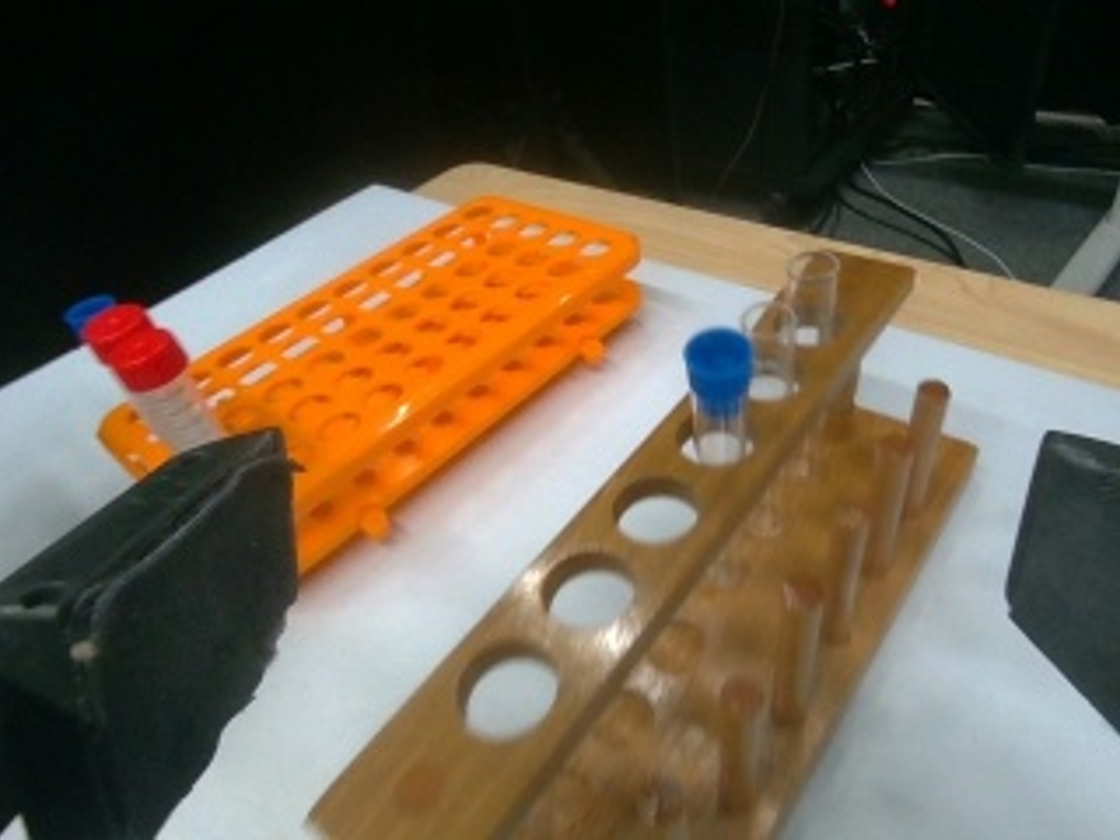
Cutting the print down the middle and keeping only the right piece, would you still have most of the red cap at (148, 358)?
no

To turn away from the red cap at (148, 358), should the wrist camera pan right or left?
right

